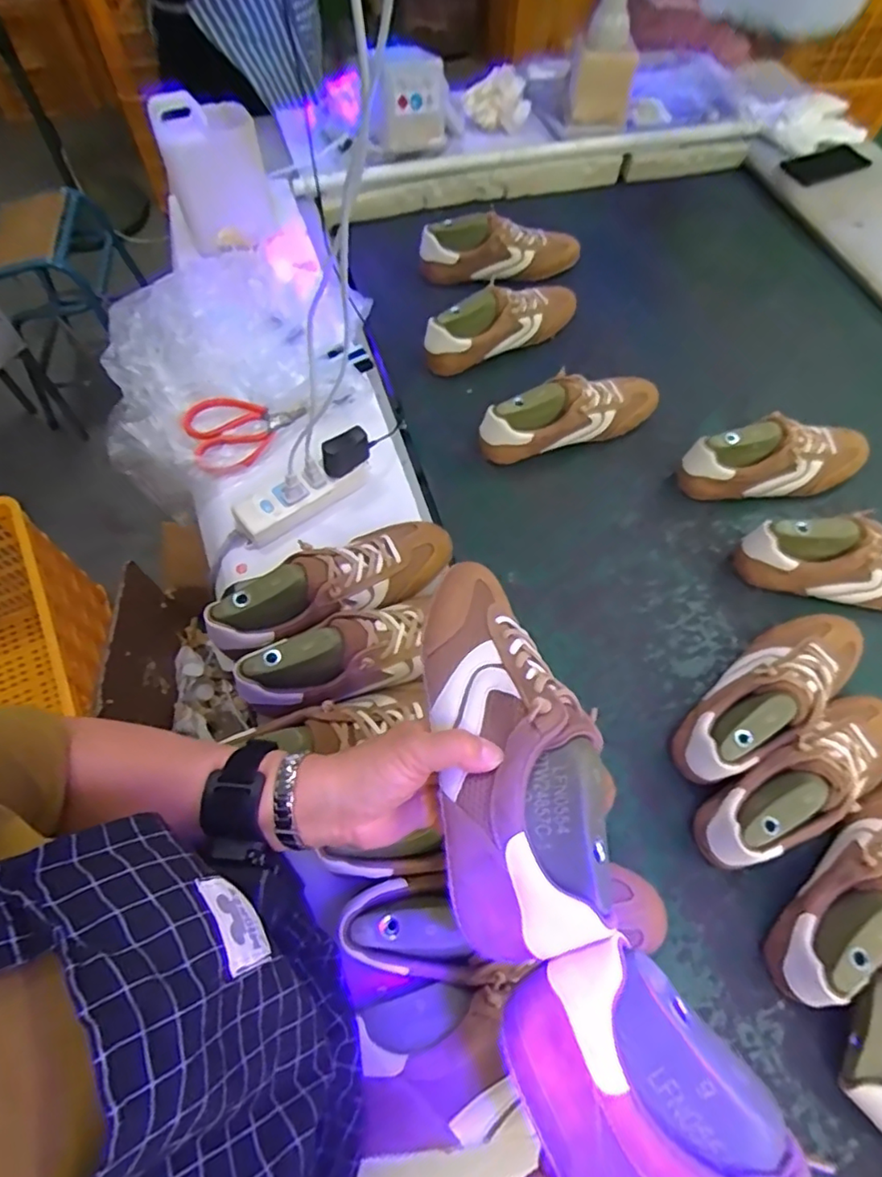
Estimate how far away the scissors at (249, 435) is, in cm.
74.7
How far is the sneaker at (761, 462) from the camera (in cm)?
76.8
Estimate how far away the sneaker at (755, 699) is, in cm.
62.1
